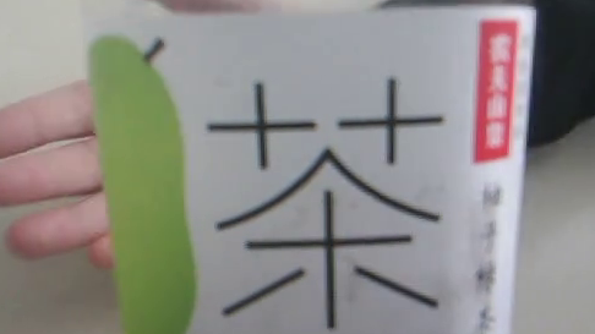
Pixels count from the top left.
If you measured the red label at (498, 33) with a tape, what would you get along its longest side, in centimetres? 1.6 cm
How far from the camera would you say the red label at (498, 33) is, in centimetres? 7.0 cm
